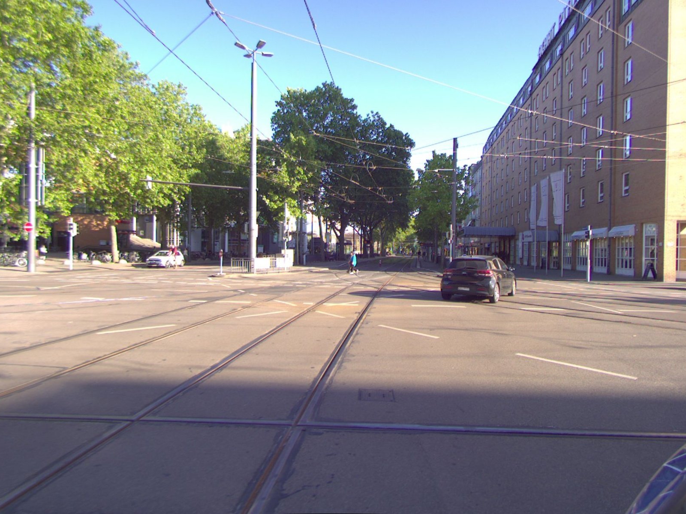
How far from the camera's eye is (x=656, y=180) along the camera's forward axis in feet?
95.0

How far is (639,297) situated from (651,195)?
19369 mm

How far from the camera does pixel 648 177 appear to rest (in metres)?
29.8

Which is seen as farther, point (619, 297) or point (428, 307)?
point (619, 297)

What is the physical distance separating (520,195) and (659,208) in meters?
35.8

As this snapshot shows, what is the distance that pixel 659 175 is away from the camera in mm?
28504

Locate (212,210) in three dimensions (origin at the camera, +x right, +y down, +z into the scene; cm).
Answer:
(-1854, -645, 6024)

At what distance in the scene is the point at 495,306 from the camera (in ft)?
37.5

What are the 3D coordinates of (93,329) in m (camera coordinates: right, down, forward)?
(-4.28, 1.19, 7.22)

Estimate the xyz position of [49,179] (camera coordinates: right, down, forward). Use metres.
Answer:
(-21.73, -5.50, 31.05)

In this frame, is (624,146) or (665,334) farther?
(624,146)

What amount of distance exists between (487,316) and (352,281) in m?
10.1

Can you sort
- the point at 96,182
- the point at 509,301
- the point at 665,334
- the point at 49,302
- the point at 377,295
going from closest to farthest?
the point at 665,334, the point at 49,302, the point at 509,301, the point at 377,295, the point at 96,182

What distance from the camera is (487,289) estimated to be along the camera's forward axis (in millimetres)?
12780

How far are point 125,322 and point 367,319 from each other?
467 centimetres

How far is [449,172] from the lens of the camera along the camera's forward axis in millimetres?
38195

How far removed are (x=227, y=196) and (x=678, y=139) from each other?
46.1m

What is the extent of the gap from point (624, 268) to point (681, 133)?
10.4 meters

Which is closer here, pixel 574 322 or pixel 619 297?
pixel 574 322

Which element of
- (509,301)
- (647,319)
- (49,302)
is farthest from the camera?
(509,301)

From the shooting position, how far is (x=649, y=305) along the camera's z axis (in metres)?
12.3

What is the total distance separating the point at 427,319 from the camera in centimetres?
907

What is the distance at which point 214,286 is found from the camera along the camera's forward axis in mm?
15652
